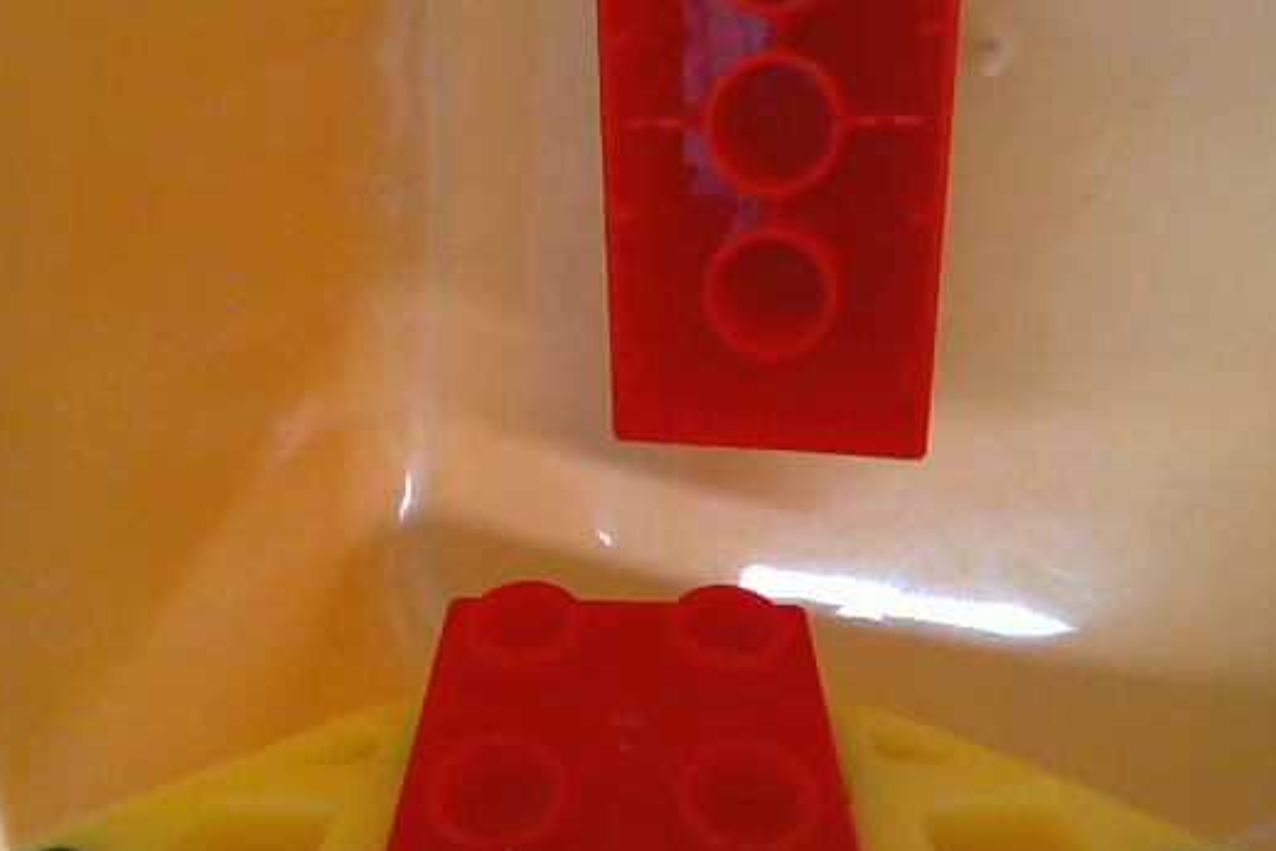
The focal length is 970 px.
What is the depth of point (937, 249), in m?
0.089
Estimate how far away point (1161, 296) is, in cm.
10.4
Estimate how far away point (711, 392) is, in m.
0.099
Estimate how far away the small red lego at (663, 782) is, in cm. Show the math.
True span: about 3.2 cm
Edge pixels: (404, 782), (842, 782)
Span in pixels = 842 - 404 = 438 px
Distance = focal length * true span / span in pixels = 970 * 3.2 / 438 = 7.1 cm
